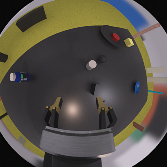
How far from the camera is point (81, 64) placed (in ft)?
0.827

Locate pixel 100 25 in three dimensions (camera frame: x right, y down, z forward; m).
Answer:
(0.110, -0.382, 0.256)

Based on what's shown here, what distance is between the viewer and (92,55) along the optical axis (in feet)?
0.851

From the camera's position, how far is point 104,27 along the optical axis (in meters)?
0.249

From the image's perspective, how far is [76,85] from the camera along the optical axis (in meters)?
0.254

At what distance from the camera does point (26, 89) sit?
20.4 centimetres

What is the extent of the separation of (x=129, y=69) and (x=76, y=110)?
413 millimetres

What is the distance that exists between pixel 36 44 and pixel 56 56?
15.3 centimetres

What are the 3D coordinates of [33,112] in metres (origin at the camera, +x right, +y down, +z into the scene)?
(-0.266, 0.158, 0.216)

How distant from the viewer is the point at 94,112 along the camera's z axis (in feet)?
0.923

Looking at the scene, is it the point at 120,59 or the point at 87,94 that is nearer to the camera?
the point at 87,94

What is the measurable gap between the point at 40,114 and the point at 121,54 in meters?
0.582

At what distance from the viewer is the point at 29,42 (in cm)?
77.2

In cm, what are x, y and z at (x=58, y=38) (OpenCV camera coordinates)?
(-12.1, -22.0, 22.0)

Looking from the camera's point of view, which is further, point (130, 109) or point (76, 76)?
point (130, 109)

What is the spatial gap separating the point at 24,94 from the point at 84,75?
1.084ft

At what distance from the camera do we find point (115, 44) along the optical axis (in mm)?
268

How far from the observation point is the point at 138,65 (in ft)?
1.140

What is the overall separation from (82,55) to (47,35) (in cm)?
138.4

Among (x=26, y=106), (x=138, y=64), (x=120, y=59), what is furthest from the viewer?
(x=138, y=64)

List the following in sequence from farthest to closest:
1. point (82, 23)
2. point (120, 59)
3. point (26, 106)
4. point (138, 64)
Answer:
1. point (82, 23)
2. point (138, 64)
3. point (120, 59)
4. point (26, 106)

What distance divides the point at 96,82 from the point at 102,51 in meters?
0.167

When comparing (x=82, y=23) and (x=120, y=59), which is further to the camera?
(x=82, y=23)
